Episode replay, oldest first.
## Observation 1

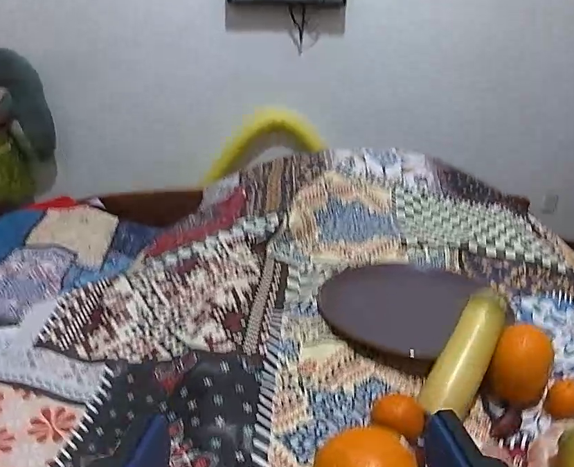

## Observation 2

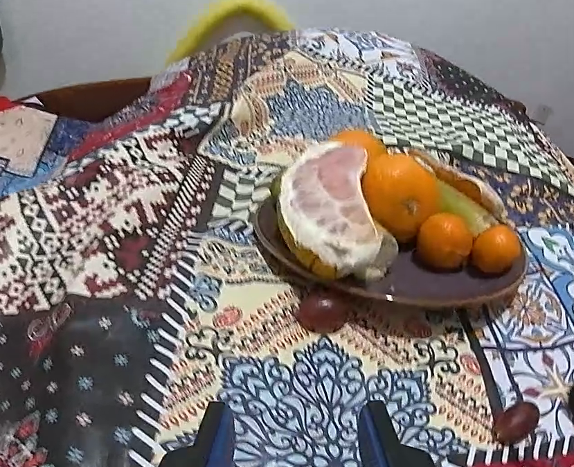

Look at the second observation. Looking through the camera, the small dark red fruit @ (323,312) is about 22 cm away.
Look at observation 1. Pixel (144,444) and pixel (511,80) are 181 cm apart.
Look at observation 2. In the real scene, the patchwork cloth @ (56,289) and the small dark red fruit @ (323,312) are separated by 16 cm, point to point.
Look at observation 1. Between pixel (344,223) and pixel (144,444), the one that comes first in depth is pixel (144,444).
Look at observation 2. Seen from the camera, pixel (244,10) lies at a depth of 127 cm.
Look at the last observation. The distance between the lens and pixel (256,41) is 63 cm.
